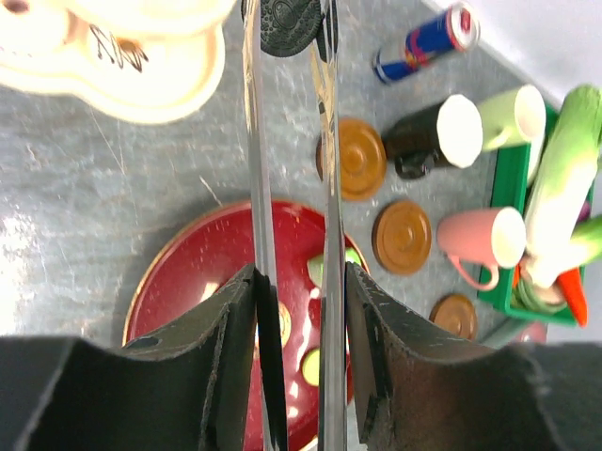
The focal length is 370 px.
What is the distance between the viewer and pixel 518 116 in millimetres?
559

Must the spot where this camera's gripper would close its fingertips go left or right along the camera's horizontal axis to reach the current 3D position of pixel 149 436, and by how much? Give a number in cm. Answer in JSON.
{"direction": "left", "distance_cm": 2.0}

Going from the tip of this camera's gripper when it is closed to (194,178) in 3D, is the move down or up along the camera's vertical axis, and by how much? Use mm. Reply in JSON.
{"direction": "up", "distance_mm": 71}

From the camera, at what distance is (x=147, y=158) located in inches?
14.48

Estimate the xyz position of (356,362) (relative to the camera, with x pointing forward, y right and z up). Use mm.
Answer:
(109, 15, -40)

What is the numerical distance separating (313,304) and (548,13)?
1.959 feet

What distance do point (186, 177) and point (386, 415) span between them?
1.171 ft

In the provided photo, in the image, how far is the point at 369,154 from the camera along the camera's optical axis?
1.640 feet

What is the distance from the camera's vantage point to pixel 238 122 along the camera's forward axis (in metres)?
0.416

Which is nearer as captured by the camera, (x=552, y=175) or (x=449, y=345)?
(x=449, y=345)

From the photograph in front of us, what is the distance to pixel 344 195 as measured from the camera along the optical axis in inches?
18.89

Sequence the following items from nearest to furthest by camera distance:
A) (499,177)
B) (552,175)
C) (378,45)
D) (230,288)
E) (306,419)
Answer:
(230,288)
(306,419)
(378,45)
(552,175)
(499,177)

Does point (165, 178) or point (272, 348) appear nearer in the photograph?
point (272, 348)

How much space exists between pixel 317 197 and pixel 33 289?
0.309 meters

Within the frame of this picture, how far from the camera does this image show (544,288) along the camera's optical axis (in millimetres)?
665

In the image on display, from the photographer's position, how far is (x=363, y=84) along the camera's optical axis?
1.662 ft

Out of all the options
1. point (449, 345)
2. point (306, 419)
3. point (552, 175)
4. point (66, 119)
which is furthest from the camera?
point (552, 175)

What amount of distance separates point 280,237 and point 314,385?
0.631 ft

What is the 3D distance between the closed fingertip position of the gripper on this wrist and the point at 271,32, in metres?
0.101

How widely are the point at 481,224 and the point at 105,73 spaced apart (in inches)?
18.97

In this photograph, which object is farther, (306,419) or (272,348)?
(306,419)

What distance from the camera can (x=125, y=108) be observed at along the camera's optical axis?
0.347 m

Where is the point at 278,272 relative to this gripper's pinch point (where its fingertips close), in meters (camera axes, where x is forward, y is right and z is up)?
(0.290, -0.031, -0.036)

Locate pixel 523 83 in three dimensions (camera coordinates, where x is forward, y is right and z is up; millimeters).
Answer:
(713, 424, 281)

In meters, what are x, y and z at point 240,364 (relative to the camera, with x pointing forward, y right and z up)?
(0.098, -0.018, -0.037)

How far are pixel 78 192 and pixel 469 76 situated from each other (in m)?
0.610

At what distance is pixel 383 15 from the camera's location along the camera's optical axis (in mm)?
525
